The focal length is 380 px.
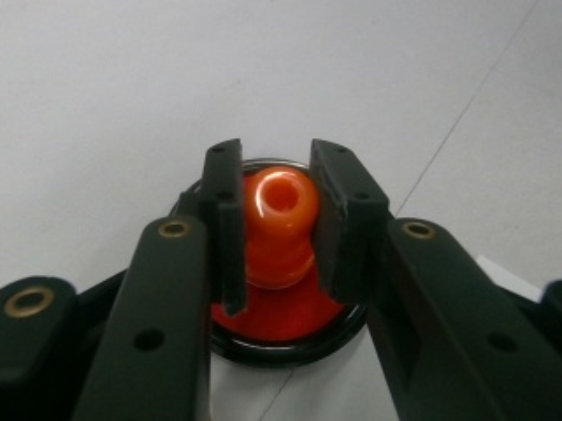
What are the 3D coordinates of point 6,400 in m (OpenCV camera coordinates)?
(-0.032, 0.022, 0.041)

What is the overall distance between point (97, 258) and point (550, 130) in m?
0.186

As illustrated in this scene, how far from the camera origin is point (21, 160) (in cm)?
13.8

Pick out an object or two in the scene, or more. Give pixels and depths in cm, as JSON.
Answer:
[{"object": "orange knob", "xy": [278, 230], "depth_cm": 9.6}, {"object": "red disc", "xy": [290, 316], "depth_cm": 10.7}]

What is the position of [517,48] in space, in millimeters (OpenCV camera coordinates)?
(114, -79, 193)

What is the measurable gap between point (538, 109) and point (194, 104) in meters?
0.148

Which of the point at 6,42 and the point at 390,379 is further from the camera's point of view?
the point at 6,42

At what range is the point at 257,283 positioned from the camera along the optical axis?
0.103 meters

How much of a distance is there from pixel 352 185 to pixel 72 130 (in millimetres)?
120

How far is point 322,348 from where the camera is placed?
104 mm

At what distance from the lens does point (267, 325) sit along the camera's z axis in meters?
0.106

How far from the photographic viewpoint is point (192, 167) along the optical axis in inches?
5.65

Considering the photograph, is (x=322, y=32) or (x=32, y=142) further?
(x=322, y=32)

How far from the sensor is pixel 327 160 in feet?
0.318

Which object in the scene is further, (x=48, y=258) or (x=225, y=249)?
(x=48, y=258)

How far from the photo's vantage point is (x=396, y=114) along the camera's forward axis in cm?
16.5

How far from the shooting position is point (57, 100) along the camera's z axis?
154 mm

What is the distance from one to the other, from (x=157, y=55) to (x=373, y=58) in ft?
0.331
